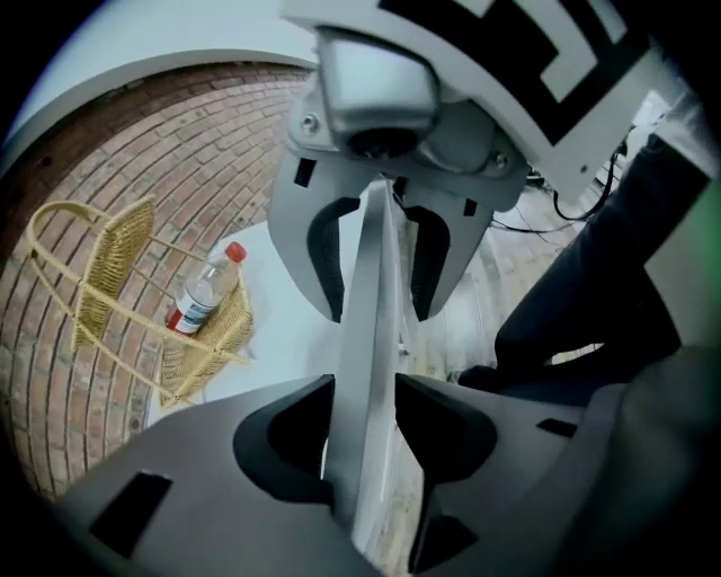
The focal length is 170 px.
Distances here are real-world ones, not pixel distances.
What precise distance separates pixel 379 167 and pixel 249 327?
0.829ft

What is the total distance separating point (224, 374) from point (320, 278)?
0.794 ft

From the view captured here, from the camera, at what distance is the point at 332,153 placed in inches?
2.60

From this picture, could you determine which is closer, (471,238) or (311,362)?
(471,238)

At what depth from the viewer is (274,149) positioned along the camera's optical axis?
0.71 m

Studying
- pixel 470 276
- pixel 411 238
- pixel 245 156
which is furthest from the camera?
pixel 411 238

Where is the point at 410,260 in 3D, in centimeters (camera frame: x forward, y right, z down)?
(114.0, 32.0, -21.5)

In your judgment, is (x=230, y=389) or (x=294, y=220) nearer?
(x=294, y=220)

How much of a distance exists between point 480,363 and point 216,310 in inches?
39.26

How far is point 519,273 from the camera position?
0.86 m

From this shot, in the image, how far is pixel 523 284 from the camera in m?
0.82

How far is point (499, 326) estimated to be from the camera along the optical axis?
763mm

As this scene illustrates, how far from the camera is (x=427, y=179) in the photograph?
0.07 meters

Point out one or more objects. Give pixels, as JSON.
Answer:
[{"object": "grey rim strip", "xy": [372, 338]}, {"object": "bottle", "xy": [203, 299]}]

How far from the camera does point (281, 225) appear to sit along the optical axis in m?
0.10

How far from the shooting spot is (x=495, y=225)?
108.9cm

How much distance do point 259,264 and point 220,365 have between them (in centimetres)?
20.1

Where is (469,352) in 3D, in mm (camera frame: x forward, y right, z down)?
(754, 527, 300)
